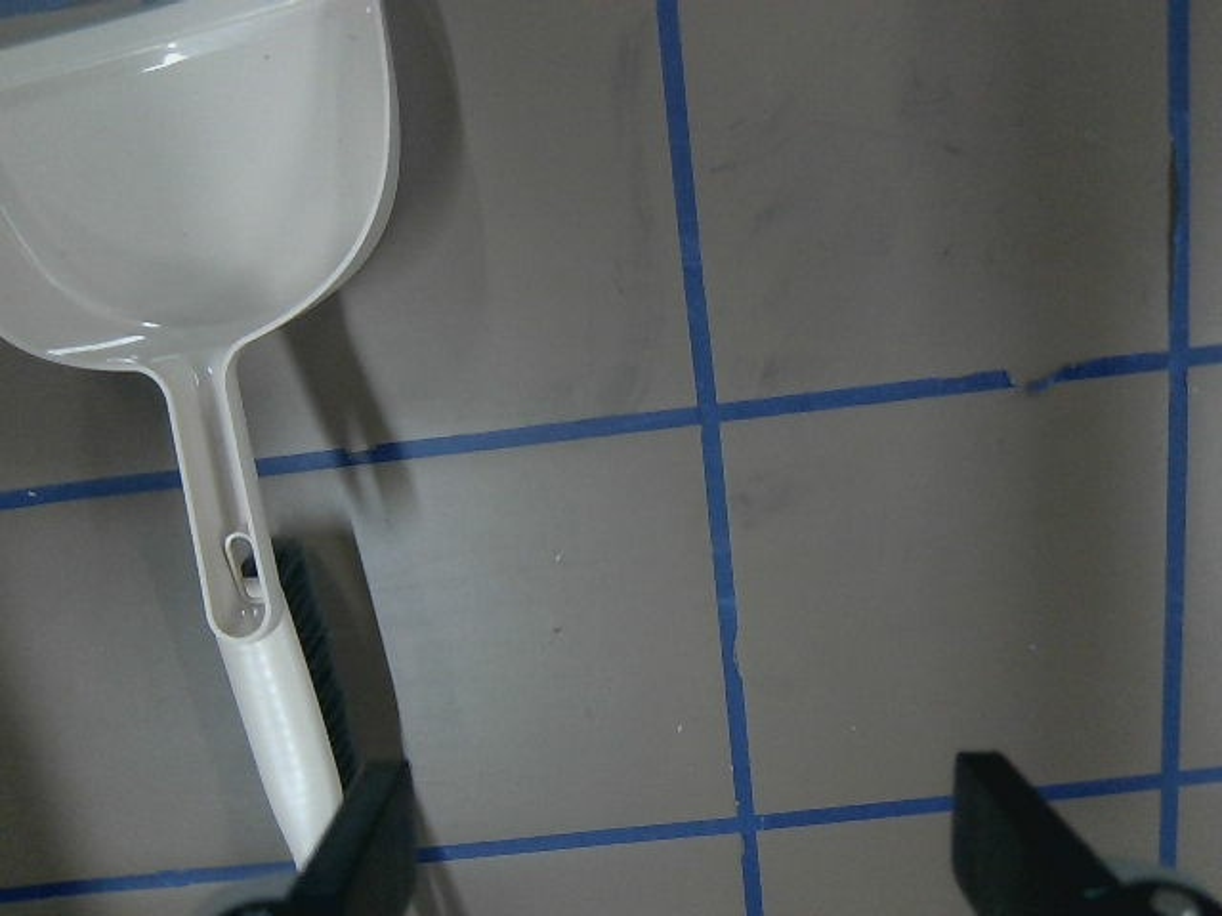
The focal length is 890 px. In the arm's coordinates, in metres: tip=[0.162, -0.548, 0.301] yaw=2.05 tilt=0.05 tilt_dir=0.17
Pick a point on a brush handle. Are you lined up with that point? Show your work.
Brush handle: at (249, 609)
Going straight down, the gripper lands at: (651, 484)
Error right in the image ≈ -0.177 m
Error up in the image ≈ -0.037 m
Image right, in the arm's axes = (cos(yaw), sin(yaw)) = (cos(2.05), sin(2.05)) = (-0.461, 0.887)
Image up, in the arm's axes = (-sin(yaw), cos(yaw)) = (-0.887, -0.461)
Move = error right · image right + error up · image up = -0.177 · (-0.461, 0.887) + (-0.037) · (-0.887, -0.461) = (0.114, -0.140) m
Target = tip + move = (0.162, -0.548) + (0.114, -0.140) = (0.276, -0.688) m
Distance to move = √(0.114² + (-0.140)²) = 0.181 m
Lined up (within 0.02 m)? 0.181 ≥ 0.02, so no
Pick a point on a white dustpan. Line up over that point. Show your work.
White dustpan: at (201, 147)
Going straight down, the gripper lands at: (651, 484)
Error right in the image ≈ -0.214 m
Error up in the image ≈ 0.171 m
Image right, in the arm's axes = (cos(yaw), sin(yaw)) = (cos(2.05), sin(2.05)) = (-0.461, 0.887)
Image up, in the arm's axes = (-sin(yaw), cos(yaw)) = (-0.887, -0.461)
Move = error right · image right + error up · image up = -0.214 · (-0.461, 0.887) + 0.171 · (-0.887, -0.461) = (-0.053, -0.269) m
Target = tip + move = (0.162, -0.548) + (-0.053, -0.269) = (0.109, -0.817) m
Distance to move = √((-0.053)² + (-0.269)²) = 0.274 m
Lined up already (within 0.02 m)? 0.274 ≥ 0.02, so no
